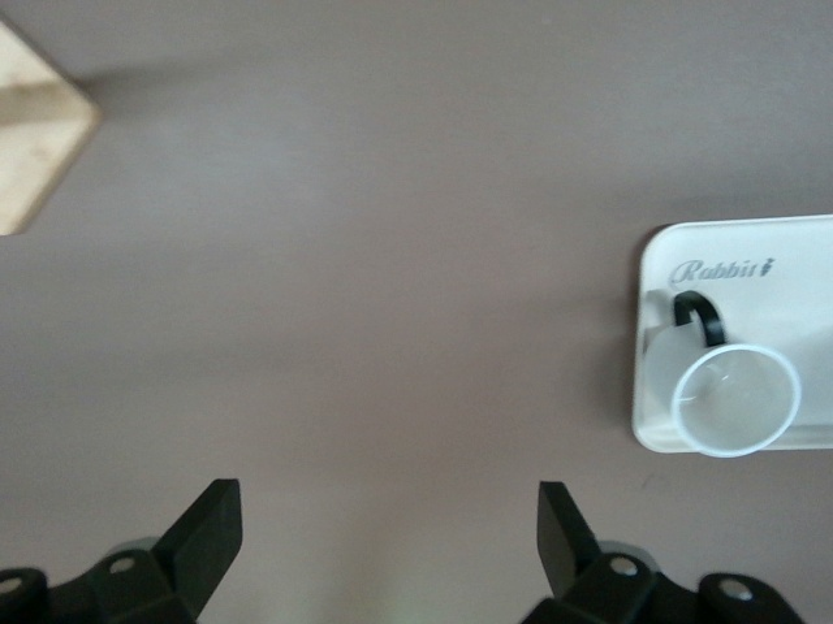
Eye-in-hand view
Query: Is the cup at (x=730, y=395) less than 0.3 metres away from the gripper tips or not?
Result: No
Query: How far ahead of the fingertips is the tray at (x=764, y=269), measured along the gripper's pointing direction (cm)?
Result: About 28.8 centimetres.
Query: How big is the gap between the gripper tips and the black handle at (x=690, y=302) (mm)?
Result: Looks like 333 millimetres.
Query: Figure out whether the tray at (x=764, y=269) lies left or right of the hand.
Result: That's right.
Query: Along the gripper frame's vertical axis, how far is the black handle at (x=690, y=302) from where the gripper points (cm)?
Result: You'd move 5.4 centimetres up.
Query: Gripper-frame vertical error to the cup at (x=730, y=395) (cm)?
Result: The gripper should go 3.4 centimetres down.
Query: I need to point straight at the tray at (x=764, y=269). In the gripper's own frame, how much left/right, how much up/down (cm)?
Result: Shift 31.5 centimetres right and 8.0 centimetres up.
